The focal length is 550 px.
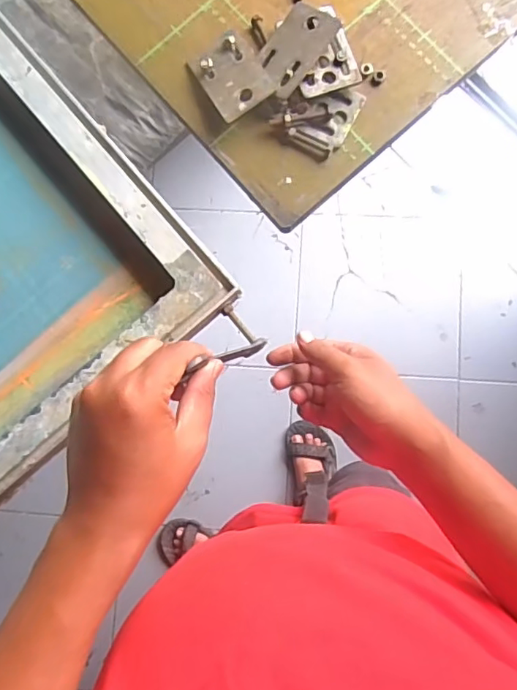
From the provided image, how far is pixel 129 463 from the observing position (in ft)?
0.956

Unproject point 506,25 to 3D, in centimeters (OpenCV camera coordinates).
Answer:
(20.6, -26.6, 45.6)

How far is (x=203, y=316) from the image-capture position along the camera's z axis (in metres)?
0.433

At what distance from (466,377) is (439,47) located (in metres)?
0.984

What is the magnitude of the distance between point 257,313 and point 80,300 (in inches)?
39.03

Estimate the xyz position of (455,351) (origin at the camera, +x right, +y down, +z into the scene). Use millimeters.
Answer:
(476, 15, 1328)

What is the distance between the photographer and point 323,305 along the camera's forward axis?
53.58 inches

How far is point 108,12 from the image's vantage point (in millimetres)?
485

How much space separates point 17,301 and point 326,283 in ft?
3.229

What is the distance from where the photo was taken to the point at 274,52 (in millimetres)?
455

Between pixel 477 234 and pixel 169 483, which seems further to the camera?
pixel 477 234

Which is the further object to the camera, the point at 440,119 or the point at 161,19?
the point at 440,119

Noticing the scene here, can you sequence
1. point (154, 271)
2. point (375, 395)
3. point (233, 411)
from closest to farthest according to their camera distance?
point (375, 395), point (154, 271), point (233, 411)

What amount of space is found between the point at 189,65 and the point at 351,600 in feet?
1.416

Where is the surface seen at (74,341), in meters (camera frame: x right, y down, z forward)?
(-0.154, -0.003, 0.459)

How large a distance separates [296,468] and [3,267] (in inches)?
37.96

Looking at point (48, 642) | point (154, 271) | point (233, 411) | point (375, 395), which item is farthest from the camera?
point (233, 411)

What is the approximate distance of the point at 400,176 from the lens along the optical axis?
1.385 meters

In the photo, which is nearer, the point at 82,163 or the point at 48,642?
the point at 48,642

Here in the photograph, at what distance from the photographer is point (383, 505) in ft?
1.695

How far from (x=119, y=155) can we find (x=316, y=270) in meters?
0.962

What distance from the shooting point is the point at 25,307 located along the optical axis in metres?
0.465

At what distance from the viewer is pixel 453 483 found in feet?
1.228
